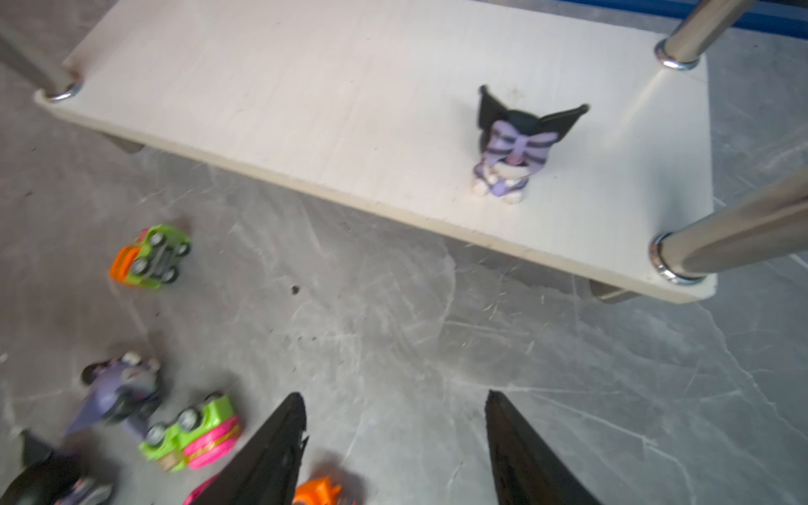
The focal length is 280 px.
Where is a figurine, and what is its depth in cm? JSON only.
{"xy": [520, 135], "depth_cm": 13.6}
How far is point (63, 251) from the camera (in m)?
0.257
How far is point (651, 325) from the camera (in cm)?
21.4
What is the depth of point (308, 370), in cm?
21.5
